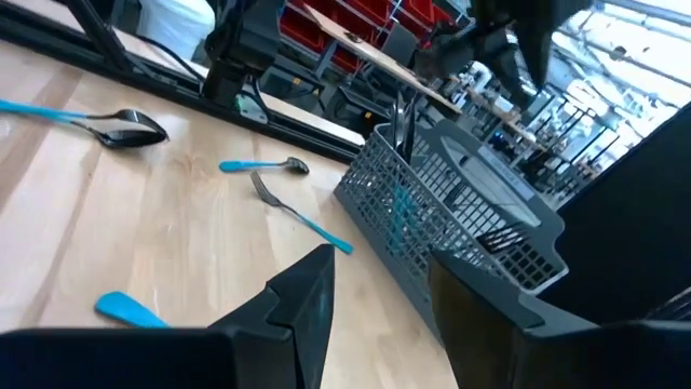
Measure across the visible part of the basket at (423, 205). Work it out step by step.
Actual size ≈ 21.6 cm
Opposite edges: (384, 262), (511, 171)
Size in the image = √((511 − 384)² + (262 − 171)²) = 156 px
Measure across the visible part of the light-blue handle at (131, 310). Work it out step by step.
Actual size ≈ 5.1 cm
Opposite edges: (100, 298), (166, 324)
Size in the image = √((166 − 100)² + (324 − 298)²) = 71 px
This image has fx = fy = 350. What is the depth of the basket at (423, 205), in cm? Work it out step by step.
Depth = focal length × actual size ÷ size in the image = 350 × 21.6 ÷ 156 = 48.5 cm
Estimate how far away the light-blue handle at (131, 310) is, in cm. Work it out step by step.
Depth = focal length × actual size ÷ size in the image = 350 × 5.1 ÷ 71 = 25.1 cm
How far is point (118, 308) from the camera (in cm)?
25.8
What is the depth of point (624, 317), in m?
1.122
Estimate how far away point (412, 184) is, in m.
0.484
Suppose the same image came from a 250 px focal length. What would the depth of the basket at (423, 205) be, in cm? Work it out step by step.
Depth = focal length × actual size ÷ size in the image = 250 × 21.6 ÷ 156 = 34.6 cm
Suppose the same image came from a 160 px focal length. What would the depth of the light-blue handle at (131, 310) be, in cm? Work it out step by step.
Depth = focal length × actual size ÷ size in the image = 160 × 5.1 ÷ 71 = 11.5 cm
